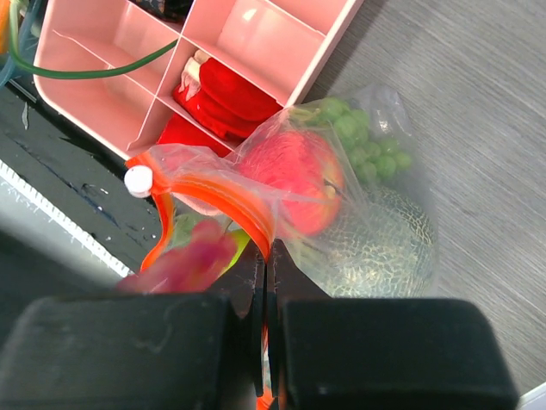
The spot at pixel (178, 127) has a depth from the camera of 0.312m.
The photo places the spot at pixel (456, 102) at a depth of 0.303m.
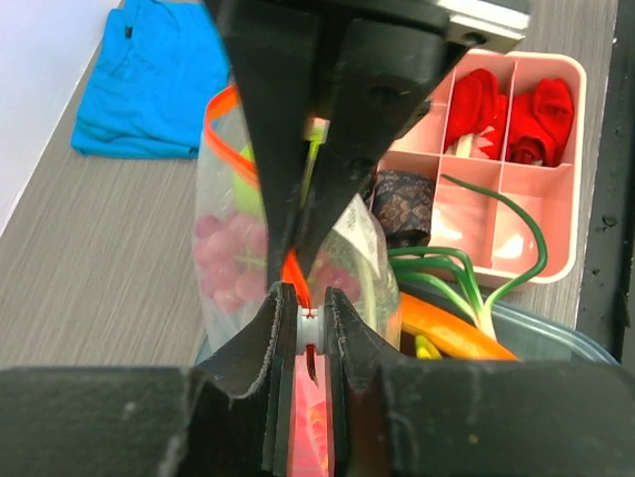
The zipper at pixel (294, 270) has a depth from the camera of 0.168m.
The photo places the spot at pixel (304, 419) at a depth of 0.192m.
